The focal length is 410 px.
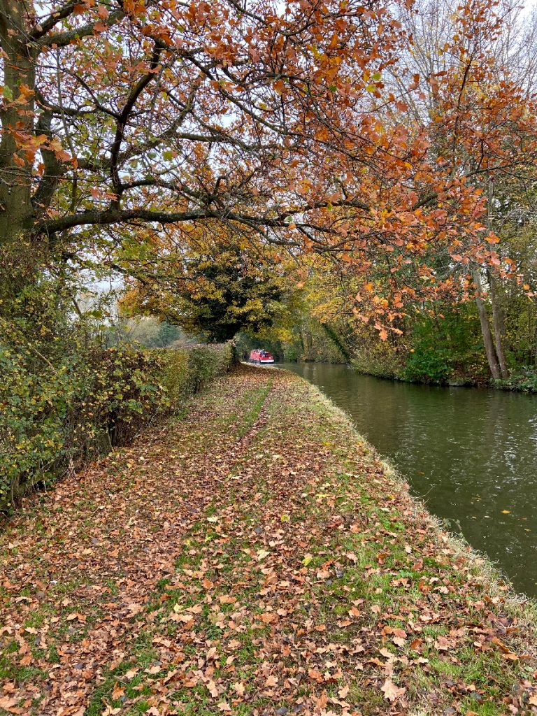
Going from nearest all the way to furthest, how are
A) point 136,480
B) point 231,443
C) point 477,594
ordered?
point 477,594
point 136,480
point 231,443

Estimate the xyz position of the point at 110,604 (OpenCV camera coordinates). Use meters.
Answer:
(-1.53, 2.38, 3.94)

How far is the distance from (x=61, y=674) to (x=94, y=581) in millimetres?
1194

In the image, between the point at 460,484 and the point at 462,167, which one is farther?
the point at 462,167

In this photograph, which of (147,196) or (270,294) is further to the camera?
(270,294)

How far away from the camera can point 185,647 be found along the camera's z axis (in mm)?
3336

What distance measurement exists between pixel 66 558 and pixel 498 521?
5.99 metres

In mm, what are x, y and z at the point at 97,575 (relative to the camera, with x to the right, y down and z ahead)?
(-1857, 2365, 4438)

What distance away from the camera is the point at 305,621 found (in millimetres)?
3416

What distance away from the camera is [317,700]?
8.88 feet

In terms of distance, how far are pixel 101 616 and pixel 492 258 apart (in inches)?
200

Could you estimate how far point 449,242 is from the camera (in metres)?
5.82

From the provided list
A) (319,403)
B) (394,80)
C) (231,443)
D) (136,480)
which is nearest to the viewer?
(136,480)

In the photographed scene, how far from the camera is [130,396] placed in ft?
29.0

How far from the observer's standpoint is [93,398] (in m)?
7.59

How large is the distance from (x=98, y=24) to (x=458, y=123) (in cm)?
445

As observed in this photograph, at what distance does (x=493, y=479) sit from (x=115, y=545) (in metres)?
6.76

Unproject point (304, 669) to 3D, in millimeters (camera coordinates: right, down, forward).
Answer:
(262, 2266, 2973)

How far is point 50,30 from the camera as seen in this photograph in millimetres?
6211

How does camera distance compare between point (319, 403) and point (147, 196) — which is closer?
point (147, 196)

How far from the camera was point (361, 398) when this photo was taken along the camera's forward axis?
18.2m

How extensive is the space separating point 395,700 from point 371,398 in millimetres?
15868

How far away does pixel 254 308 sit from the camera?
72.7 feet
